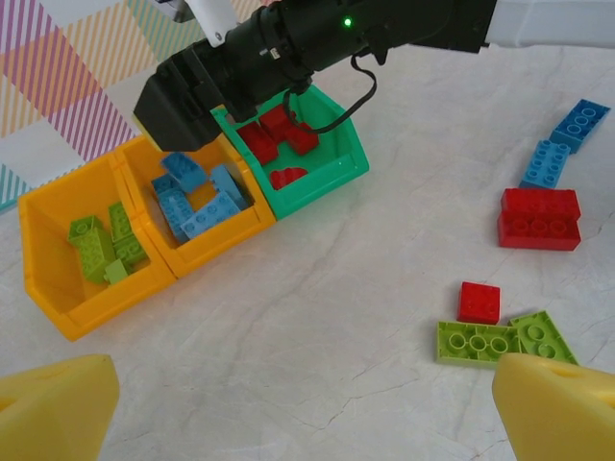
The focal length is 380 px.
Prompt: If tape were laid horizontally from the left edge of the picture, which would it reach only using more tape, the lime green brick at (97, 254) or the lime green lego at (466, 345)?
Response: the lime green lego

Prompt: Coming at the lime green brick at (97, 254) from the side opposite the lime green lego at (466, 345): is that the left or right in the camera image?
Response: left

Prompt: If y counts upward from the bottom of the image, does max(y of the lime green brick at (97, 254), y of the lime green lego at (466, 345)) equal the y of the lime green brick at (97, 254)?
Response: yes

